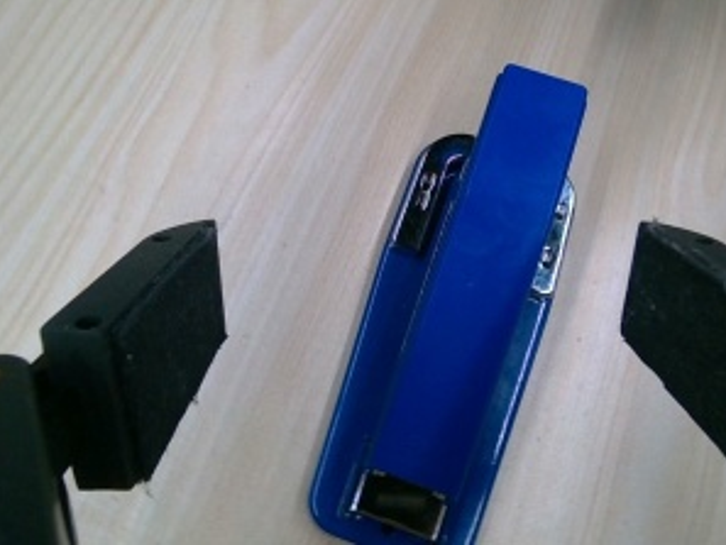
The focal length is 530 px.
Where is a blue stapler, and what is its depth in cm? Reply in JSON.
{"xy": [468, 267], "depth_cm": 13.0}
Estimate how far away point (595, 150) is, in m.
0.198
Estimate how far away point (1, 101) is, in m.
0.199
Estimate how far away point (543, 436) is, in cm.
16.4
